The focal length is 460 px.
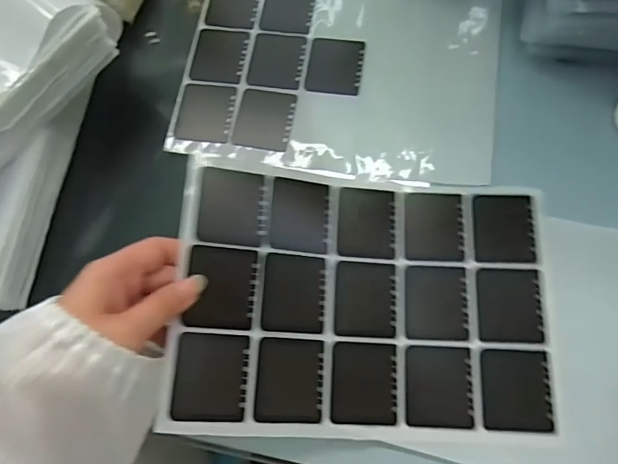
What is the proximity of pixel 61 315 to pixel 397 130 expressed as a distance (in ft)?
0.929

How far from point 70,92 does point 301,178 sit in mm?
192

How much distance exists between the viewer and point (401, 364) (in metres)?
0.328

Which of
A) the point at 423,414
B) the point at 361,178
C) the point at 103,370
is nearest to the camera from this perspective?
the point at 103,370

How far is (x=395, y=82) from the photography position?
399 mm

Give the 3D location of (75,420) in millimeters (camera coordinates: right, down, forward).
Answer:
(-122, 99, 242)

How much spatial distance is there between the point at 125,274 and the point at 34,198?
0.471 feet

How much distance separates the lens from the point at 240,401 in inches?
11.96

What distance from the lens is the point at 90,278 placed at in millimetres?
267

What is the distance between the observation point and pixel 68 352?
241 millimetres

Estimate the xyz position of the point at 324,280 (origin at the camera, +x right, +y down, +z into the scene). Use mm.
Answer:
(12, 36, 339)

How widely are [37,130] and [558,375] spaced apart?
420 mm

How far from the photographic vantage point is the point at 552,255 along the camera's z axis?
1.124 feet

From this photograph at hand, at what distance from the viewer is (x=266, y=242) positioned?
33.1cm

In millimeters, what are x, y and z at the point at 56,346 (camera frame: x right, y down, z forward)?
(-131, 60, 241)

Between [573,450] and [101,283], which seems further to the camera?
[573,450]

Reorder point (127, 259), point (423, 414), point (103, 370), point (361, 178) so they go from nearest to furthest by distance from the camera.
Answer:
point (103, 370) < point (127, 259) < point (423, 414) < point (361, 178)

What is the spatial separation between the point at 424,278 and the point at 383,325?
48mm

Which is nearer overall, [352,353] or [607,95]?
[352,353]

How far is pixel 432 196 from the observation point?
36.3cm

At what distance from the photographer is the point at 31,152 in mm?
354

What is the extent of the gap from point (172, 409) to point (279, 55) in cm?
30.6

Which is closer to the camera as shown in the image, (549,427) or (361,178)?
(549,427)
